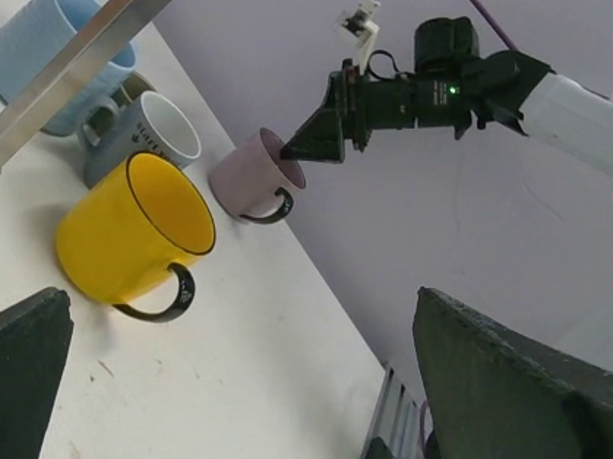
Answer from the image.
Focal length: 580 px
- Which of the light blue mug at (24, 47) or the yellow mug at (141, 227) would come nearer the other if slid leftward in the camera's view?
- the yellow mug
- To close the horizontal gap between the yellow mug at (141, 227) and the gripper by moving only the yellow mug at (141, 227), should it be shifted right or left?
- right
